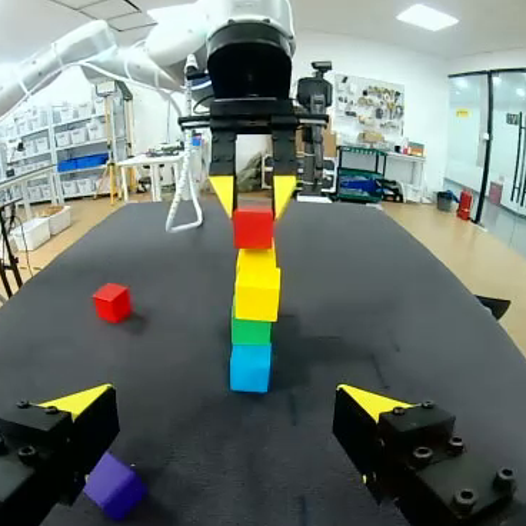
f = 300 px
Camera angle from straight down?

~64 deg

